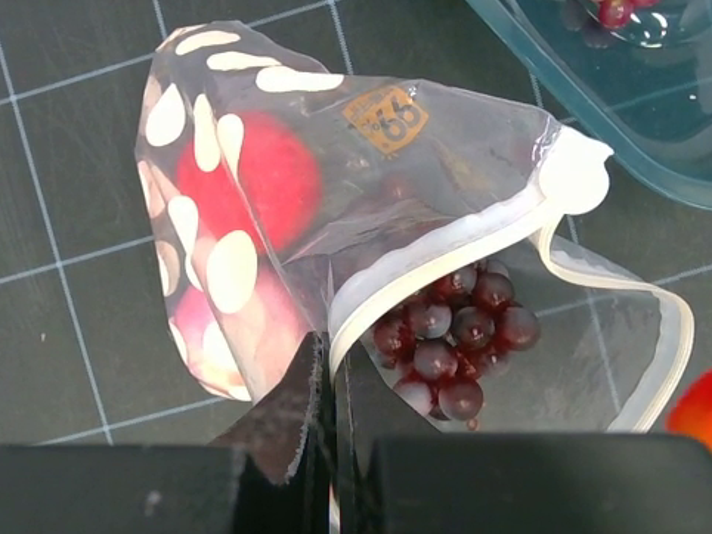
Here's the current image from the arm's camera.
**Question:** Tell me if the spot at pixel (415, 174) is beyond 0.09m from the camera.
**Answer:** Yes

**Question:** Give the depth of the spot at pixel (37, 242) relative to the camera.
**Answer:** About 0.361m

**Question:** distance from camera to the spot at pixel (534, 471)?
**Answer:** About 0.033m

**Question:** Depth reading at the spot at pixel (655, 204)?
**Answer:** About 0.347m

